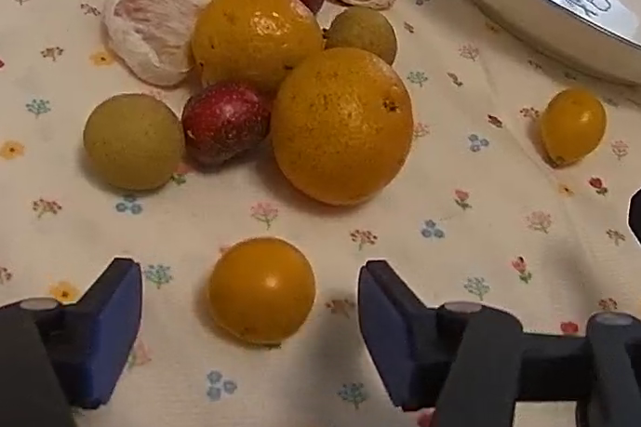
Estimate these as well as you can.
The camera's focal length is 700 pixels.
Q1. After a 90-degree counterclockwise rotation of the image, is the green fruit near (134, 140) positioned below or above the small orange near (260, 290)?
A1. Below

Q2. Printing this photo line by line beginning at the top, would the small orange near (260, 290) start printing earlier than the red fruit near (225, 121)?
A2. No

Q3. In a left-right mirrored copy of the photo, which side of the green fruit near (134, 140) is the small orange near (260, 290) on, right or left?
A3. Left

